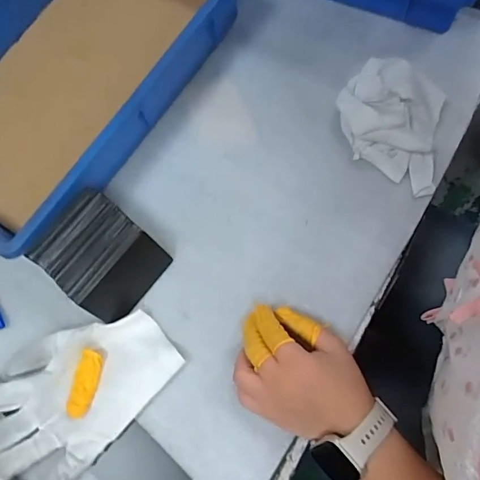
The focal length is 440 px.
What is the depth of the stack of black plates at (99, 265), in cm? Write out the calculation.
Edge pixels: (58, 219), (142, 298)
True size ≈ 10.8 cm
Size in pixels = √((142 − 58)² + (298 − 219)²) = 115 px
Depth = focal length × true size ÷ size in pixels = 440 × 10.8 ÷ 115 = 41.3 cm
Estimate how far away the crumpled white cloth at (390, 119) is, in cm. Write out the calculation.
Edge pixels: (396, 57), (396, 183)
True size ≈ 12.6 cm
Size in pixels = 183 − 57 = 126 px
Depth = focal length × true size ÷ size in pixels = 440 × 12.6 ÷ 126 = 44.0 cm
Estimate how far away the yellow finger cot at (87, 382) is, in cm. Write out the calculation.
Edge pixels: (94, 348), (75, 419)
True size ≈ 6.5 cm
Size in pixels = √((94 − 75)² + (419 − 348)²) = 73 px
Depth = focal length × true size ÷ size in pixels = 440 × 6.5 ÷ 73 = 39.2 cm
